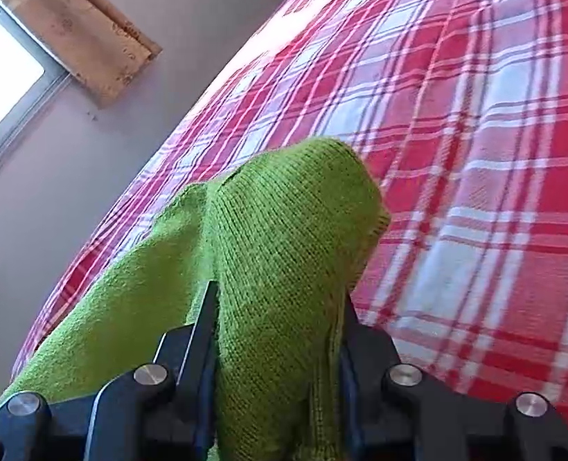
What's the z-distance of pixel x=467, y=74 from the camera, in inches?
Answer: 11.5 in
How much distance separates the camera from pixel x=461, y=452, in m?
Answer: 0.058 m
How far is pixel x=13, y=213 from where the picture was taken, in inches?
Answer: 52.0 in
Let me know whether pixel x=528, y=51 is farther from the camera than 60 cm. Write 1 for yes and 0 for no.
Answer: 0
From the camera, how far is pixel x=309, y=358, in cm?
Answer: 8.9 cm
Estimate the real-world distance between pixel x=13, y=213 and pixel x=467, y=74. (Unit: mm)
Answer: 1527 mm
